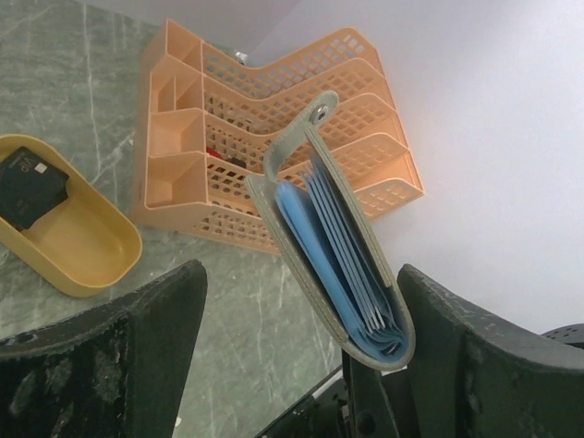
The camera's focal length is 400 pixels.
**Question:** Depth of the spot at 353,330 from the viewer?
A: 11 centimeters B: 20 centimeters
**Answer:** A

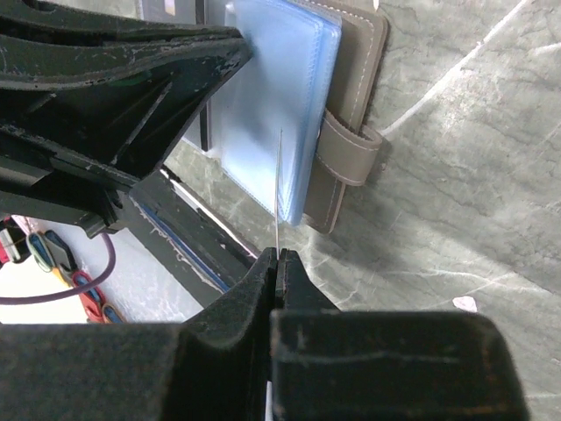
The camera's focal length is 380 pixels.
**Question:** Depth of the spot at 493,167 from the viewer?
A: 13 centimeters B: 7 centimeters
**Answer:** A

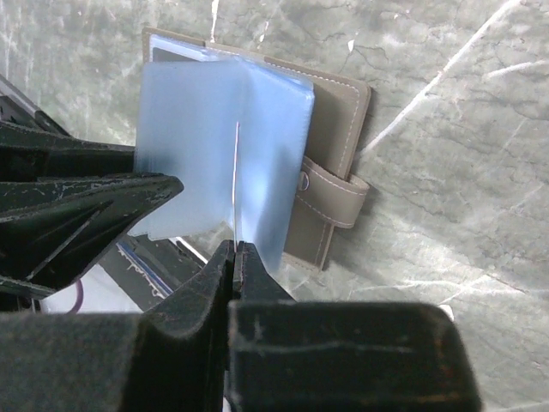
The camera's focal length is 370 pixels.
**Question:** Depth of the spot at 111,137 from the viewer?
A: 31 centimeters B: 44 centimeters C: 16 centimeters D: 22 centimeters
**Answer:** A

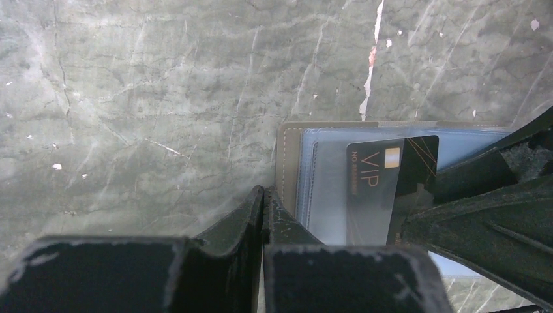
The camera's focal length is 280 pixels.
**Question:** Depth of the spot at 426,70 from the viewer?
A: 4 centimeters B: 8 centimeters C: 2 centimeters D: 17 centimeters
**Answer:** D

